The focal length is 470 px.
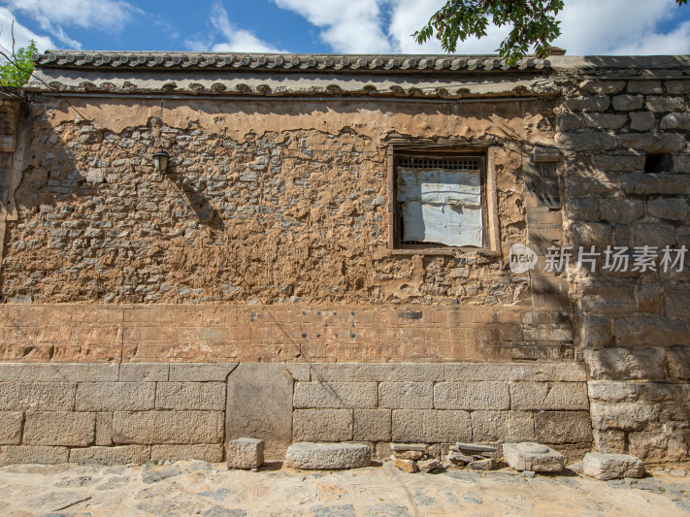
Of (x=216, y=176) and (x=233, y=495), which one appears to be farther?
(x=216, y=176)

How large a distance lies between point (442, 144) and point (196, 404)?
3.97 metres

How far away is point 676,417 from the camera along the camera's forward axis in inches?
192

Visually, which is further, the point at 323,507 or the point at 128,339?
the point at 128,339

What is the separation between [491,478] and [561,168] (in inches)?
136

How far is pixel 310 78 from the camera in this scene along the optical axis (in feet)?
18.4

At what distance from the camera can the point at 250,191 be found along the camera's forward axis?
5323mm

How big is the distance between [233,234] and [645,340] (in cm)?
457

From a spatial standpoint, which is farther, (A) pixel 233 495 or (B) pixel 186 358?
(B) pixel 186 358

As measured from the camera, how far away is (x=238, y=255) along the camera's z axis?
5.20m

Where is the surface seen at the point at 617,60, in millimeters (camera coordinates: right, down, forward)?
(3197, -2323, 5585)

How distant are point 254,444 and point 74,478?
1.74 meters

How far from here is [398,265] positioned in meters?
5.25

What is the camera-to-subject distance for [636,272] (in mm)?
5174

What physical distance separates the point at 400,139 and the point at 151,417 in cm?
409

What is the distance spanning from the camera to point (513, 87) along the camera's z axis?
18.2 feet

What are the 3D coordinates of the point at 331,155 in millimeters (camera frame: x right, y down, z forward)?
(-159, -1189, 5435)

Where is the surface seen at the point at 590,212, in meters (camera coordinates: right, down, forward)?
(2.72, -0.51, 5.27)

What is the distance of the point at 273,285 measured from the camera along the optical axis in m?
5.17

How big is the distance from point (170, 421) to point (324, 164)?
324 centimetres

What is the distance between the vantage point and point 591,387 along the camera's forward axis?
16.3 ft
